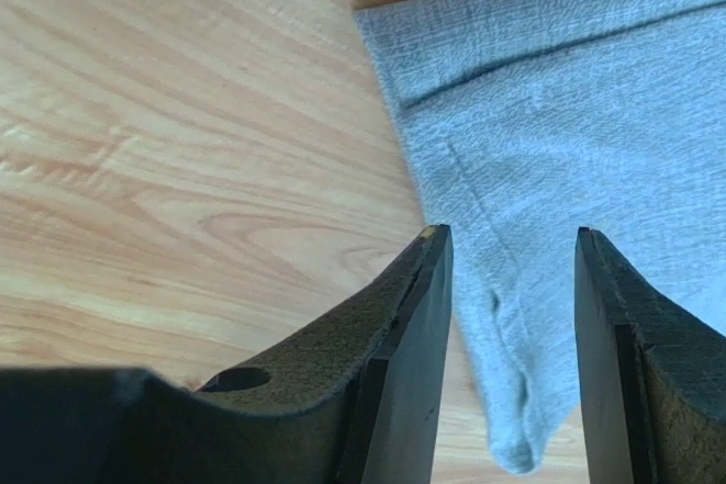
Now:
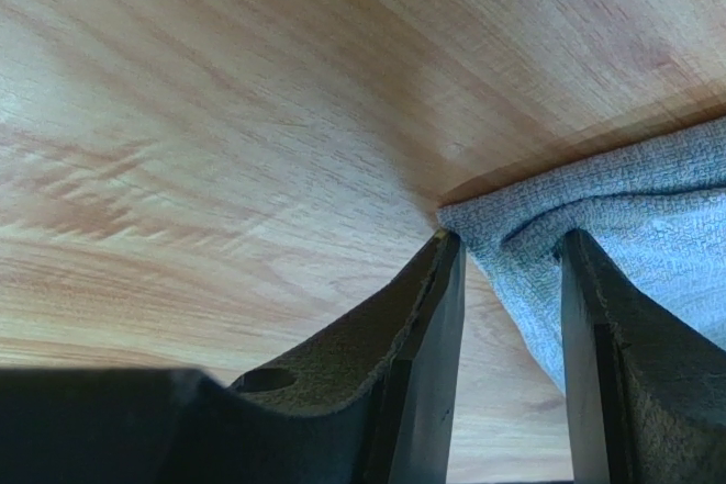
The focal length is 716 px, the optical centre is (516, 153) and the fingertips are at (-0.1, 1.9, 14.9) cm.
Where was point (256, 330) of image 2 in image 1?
[155, 280]
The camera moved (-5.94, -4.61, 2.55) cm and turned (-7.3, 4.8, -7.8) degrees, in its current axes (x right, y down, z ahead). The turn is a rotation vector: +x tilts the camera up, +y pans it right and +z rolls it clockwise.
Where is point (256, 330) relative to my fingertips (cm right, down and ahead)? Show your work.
Match in image 1: (155, 280)
Lens distortion: small
With the camera's turn undone = (155, 280) rotated by (7.3, -4.8, 7.8) degrees = (72, 136)
Disparity in y = 136 - 330 = -194 px
Pixels from centre = 136 - 153 = -17 px
Depth = (focal length · move down - pixels from centre · move ahead) / disparity = (716 · (-4.61) - (-17) · 2.55) / (-194) = (-3300.76 - (-43.35)) / (-194) = -3257.41 / (-194) = 16.8 cm
Right of the camera = (x - centre x) · depth / focal length = (256 - 516) · 16.8 / 716 = -6.1 cm
Down from the camera = (y - centre y) · depth / focal length = (330 - 153) · 16.8 / 716 = 4.2 cm
From the fingertips = (right, down, depth) - fingertips = (-6.1, 4.2, 16.8) - (-0.1, 1.9, 14.9) = (-6.0, 2.3, 1.9) cm
Would the fingertips close on that exact spot? no
